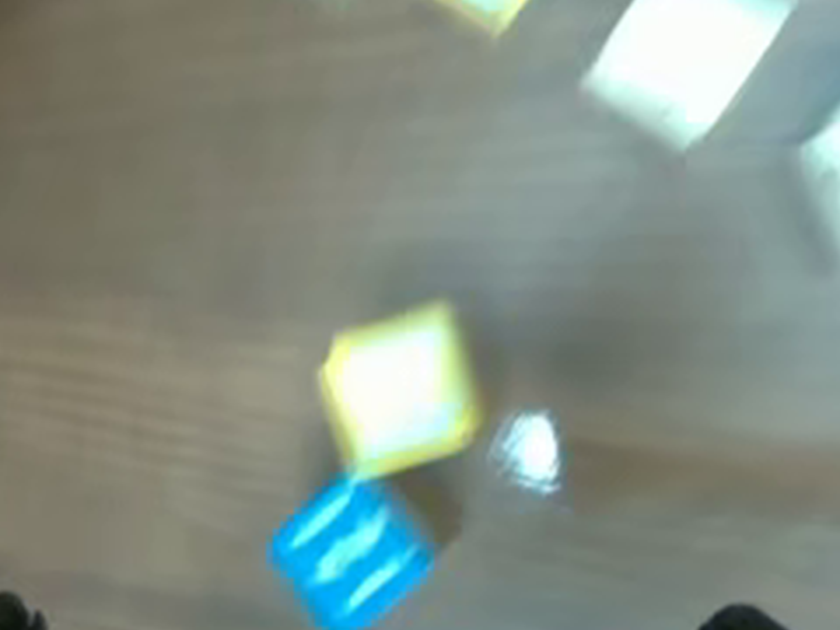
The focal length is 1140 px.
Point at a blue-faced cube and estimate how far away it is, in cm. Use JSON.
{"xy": [355, 558], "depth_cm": 27.4}
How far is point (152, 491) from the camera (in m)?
0.321
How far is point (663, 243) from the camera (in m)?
0.290
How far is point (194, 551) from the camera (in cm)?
31.7
